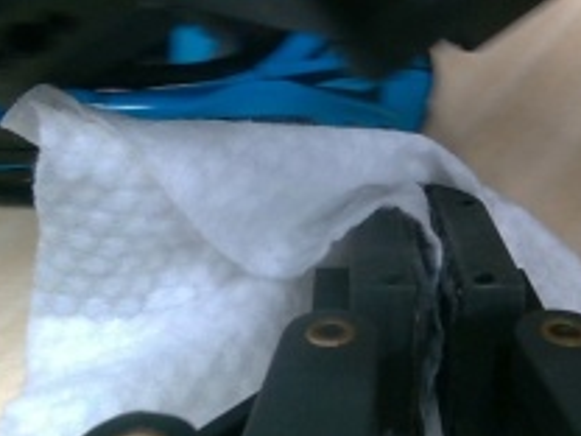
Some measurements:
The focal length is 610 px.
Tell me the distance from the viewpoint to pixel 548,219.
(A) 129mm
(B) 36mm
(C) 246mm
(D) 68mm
(A) 129mm
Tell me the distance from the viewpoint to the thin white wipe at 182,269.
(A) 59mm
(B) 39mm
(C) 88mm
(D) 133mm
(C) 88mm
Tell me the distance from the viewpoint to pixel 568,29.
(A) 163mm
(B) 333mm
(A) 163mm
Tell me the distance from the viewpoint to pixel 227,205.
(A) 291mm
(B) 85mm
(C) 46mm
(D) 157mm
(B) 85mm
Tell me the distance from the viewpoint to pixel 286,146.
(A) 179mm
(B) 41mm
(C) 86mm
(C) 86mm
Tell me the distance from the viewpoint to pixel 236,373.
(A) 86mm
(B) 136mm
(A) 86mm
